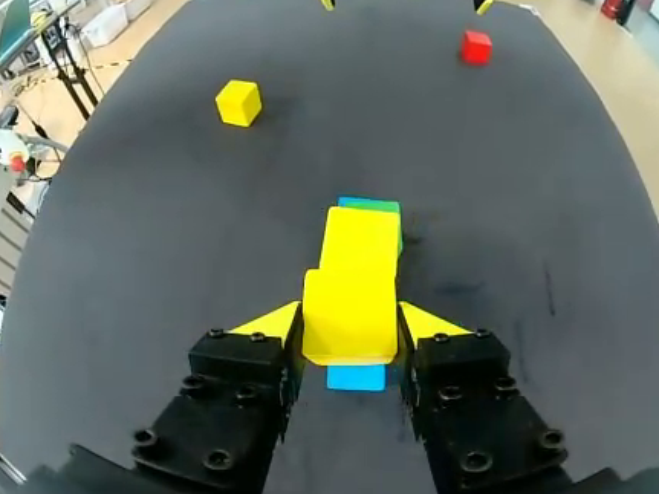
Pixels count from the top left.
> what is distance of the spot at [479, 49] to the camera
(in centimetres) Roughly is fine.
I'd estimate 30 cm.
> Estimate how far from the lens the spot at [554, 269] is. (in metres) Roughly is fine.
Roughly 0.21 m from the viewpoint.
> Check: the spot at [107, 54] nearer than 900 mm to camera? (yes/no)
no
